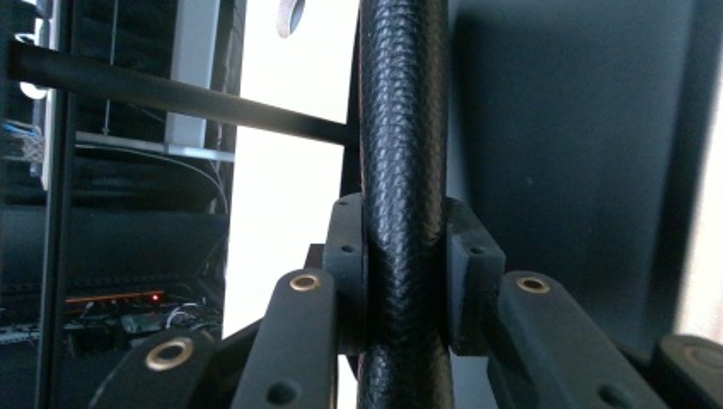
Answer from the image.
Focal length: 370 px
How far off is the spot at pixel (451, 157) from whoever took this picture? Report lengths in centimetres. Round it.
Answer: It's 20 centimetres away.
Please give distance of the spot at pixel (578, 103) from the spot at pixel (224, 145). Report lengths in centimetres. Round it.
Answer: Somewhere around 141 centimetres.
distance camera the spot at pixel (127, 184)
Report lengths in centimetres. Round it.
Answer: I'd estimate 136 centimetres.
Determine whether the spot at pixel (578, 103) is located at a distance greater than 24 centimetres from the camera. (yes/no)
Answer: no
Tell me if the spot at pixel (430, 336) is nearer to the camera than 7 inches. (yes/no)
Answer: yes
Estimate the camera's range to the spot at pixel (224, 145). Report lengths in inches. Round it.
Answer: Close to 55 inches.
